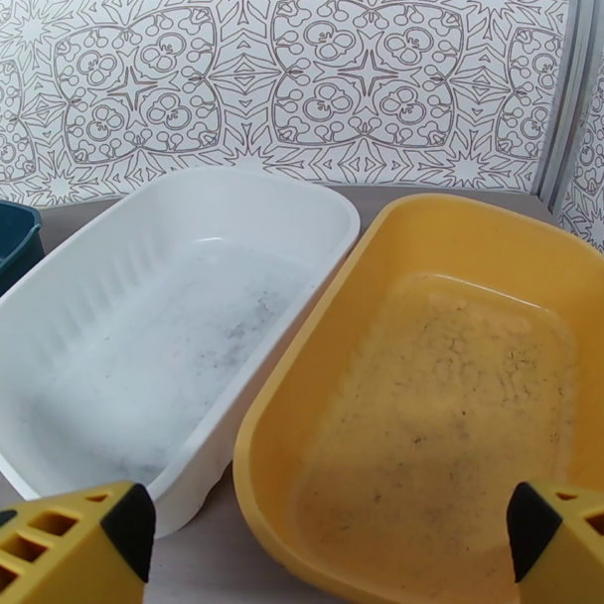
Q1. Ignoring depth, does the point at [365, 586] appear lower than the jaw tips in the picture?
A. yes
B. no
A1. A.

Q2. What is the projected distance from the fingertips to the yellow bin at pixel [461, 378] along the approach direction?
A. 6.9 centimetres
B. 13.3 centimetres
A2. B.

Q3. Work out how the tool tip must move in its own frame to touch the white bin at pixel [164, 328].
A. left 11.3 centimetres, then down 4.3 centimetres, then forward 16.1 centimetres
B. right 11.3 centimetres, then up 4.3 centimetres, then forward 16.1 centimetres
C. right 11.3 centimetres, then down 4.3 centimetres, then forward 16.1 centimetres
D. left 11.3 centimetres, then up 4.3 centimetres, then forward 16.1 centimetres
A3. A.

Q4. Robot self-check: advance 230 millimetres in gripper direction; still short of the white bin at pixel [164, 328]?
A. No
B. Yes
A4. A.

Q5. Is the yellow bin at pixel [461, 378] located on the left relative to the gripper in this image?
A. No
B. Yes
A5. A.

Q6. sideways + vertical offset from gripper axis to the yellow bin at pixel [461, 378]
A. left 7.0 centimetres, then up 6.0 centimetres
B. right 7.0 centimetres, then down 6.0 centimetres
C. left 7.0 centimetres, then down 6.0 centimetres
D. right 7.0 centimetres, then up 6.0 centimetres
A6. B.

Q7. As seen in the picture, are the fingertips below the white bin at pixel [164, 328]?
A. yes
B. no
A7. A.

